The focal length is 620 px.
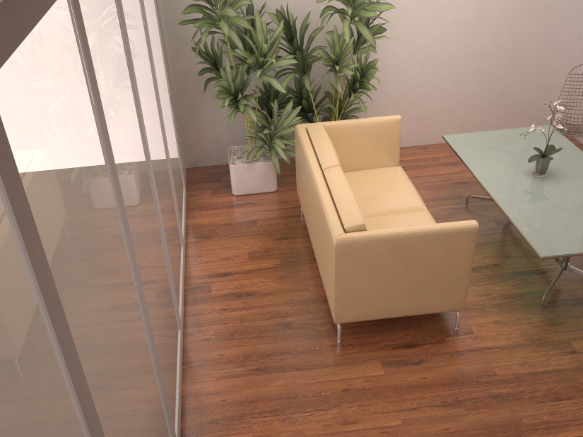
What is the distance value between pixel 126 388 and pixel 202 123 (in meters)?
4.33

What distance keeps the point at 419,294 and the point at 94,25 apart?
247 cm

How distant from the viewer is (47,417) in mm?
1280

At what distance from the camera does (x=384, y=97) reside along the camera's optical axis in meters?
6.28

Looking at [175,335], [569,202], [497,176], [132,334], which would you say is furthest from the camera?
[497,176]

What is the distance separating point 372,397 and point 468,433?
22.2 inches

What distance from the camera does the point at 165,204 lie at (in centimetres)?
404

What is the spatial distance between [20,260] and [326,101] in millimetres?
5199

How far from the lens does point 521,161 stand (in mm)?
4914

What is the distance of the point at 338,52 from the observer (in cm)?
512

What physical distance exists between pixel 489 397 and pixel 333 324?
110 cm

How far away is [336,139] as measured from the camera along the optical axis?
5.16 metres

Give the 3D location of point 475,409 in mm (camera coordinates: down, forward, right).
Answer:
(1087, 3500, 1044)

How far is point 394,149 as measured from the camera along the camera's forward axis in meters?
5.25

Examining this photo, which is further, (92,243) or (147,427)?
(147,427)

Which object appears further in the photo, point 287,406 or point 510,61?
point 510,61

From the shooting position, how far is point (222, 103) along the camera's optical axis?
17.4 feet

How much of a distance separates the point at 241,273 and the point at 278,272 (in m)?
0.29

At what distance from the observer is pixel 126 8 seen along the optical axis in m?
3.29

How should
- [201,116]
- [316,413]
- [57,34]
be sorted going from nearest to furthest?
1. [57,34]
2. [316,413]
3. [201,116]

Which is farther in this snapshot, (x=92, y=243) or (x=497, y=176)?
(x=497, y=176)

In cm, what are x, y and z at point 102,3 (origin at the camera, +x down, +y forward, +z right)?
(-87, 259, -76)

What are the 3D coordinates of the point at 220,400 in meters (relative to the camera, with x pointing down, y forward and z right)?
(1.08, 3.62, -0.42)
